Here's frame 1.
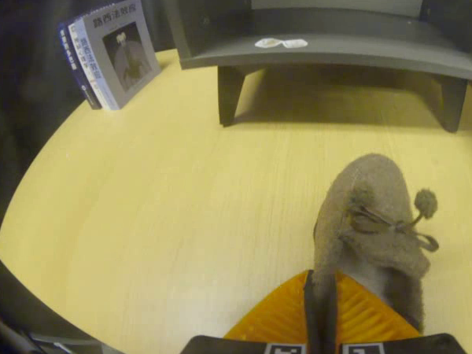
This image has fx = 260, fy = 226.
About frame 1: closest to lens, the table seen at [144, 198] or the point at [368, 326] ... the point at [368, 326]
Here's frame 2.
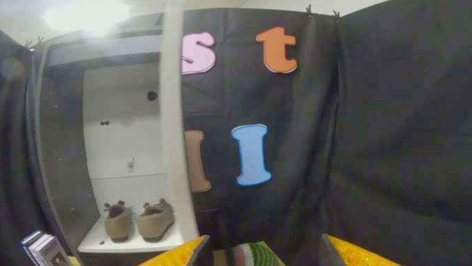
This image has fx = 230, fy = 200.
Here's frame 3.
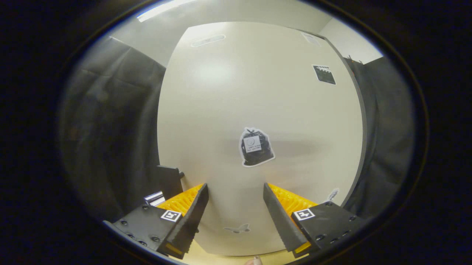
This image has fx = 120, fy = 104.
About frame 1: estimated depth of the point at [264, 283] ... 21 centimeters
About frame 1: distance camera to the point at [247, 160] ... 31 centimeters
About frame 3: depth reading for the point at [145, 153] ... 48 centimeters
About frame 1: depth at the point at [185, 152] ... 34 centimeters
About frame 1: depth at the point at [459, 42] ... 21 centimeters
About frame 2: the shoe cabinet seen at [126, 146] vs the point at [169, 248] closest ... the point at [169, 248]
